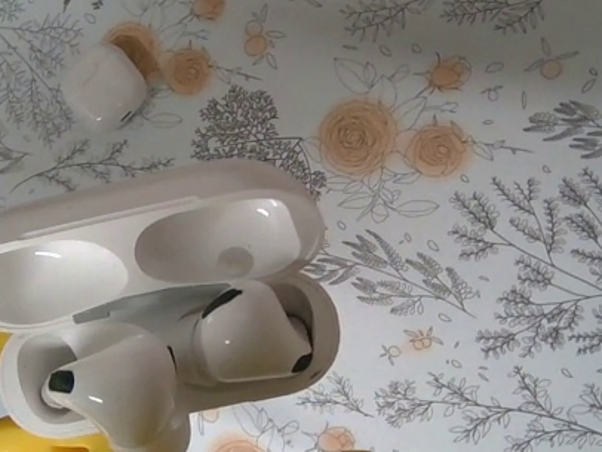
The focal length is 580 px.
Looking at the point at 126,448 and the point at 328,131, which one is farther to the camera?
the point at 328,131

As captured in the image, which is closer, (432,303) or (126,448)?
(126,448)

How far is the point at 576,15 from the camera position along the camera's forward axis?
0.30 m

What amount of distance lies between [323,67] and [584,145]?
13.5 centimetres

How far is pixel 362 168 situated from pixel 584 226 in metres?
0.11

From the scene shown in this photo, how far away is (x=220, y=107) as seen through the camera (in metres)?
0.33

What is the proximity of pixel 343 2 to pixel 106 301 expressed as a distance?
0.886 feet

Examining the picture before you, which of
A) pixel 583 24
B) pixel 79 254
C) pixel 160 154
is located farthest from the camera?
pixel 160 154

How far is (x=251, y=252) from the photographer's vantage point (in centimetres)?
9.1

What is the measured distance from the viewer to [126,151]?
0.34 meters

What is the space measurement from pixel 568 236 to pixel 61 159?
0.941 ft

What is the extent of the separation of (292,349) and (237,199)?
2.6 centimetres

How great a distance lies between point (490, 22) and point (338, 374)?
0.639ft

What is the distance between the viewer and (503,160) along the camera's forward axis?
0.30m

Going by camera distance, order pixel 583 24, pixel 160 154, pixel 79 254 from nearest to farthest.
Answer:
pixel 79 254 < pixel 583 24 < pixel 160 154

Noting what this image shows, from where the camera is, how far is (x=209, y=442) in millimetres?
318

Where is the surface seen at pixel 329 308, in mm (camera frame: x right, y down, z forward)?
(5, 14, 98)

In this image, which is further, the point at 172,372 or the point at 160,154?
the point at 160,154

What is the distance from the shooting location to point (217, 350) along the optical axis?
0.283ft

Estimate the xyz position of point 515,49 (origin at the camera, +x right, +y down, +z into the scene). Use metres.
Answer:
(0.105, -0.087, 0.301)

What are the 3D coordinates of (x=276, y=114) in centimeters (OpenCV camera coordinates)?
(-1.4, -6.1, 32.4)

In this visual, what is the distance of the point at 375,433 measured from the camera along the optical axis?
300mm

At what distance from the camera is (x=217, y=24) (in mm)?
334
